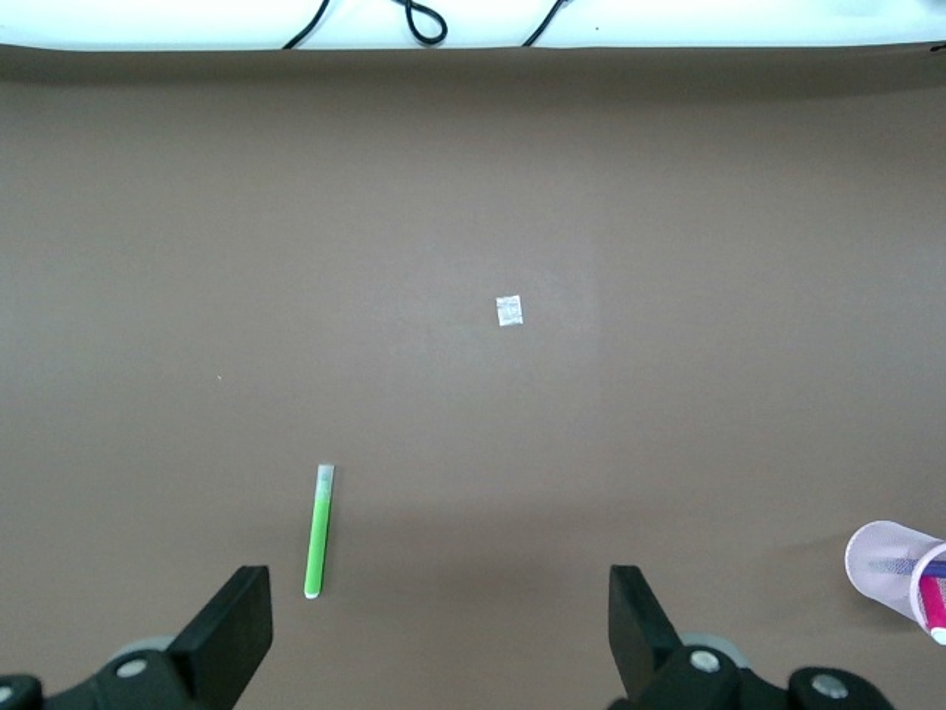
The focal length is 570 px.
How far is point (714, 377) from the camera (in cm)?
58.8
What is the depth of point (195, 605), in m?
0.576
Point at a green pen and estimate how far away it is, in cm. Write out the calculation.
Position in the image: (327, 472)
Edges: (311, 598), (327, 464)
Apparent size = sqrt((327 - 311)^2 + (598 - 464)^2) = 135 px
Actual size: about 13.4 cm
Depth = focal length * actual size / apparent size = 570 * 13.4 / 135 = 56.6 cm
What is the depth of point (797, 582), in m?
0.587
